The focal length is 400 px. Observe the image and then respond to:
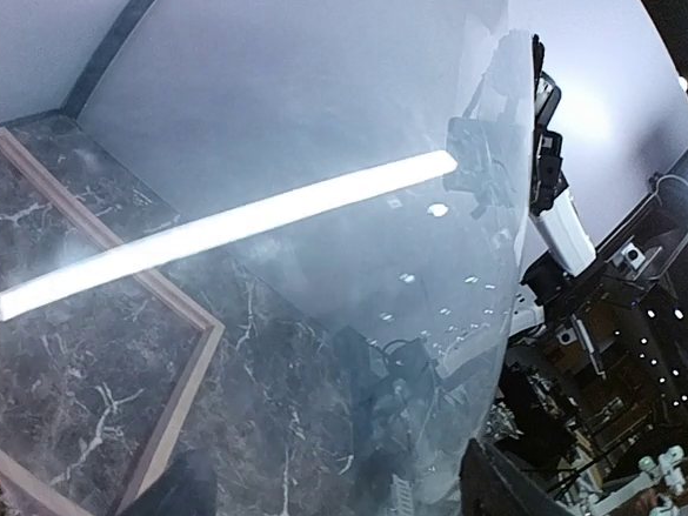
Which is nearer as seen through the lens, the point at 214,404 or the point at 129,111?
the point at 214,404

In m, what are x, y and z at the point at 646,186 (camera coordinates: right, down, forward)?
(0.682, -0.159, 0.724)

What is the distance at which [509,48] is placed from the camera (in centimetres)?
26.2

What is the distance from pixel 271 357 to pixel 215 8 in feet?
1.94

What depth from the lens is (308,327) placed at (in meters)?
0.72

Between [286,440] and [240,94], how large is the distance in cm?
55.5

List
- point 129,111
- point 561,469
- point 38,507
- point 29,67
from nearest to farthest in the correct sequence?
point 38,507
point 29,67
point 129,111
point 561,469

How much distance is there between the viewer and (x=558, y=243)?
0.49m

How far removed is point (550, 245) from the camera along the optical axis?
50.2 cm

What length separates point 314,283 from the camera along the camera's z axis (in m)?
0.75

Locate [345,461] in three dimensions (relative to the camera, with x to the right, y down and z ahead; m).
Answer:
(0.003, 0.288, 0.524)

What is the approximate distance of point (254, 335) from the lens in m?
0.59

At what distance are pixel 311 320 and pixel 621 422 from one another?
4690 millimetres

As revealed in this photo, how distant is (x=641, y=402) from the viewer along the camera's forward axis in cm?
356.0

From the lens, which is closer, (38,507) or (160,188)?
(38,507)

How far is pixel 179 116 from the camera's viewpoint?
65.8 centimetres

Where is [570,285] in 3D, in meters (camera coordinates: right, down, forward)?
(0.346, 0.041, 0.549)

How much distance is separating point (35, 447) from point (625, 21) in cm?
108.4

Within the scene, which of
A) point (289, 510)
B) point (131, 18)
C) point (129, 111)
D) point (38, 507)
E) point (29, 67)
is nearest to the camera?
point (38, 507)

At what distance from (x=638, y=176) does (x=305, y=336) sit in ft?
2.57

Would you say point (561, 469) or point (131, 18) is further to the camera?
point (561, 469)

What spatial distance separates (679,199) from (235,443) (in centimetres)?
94.6

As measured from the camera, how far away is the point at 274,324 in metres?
0.65
